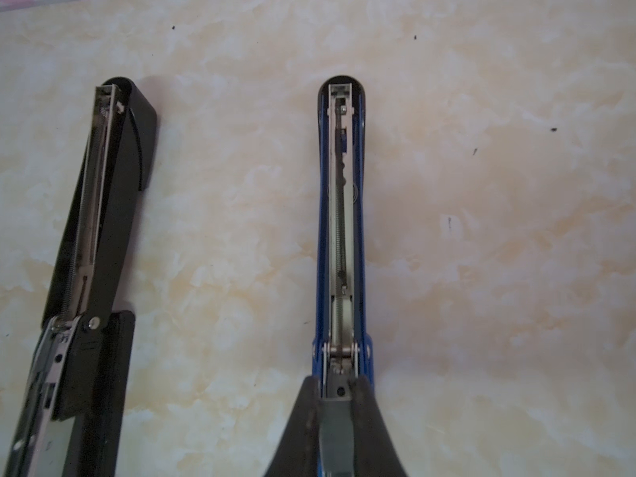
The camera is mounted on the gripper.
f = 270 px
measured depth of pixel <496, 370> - 134mm
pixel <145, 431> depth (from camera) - 152mm
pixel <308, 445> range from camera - 65mm
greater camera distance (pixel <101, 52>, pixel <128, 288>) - pixel <101, 52>
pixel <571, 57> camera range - 169mm
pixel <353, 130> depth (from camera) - 147mm
